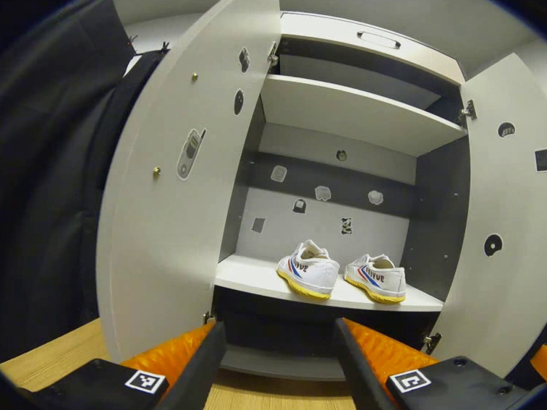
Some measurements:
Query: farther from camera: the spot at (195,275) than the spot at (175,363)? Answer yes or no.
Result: yes
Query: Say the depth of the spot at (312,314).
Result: 592 millimeters
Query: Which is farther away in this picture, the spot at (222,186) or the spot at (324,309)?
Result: the spot at (324,309)
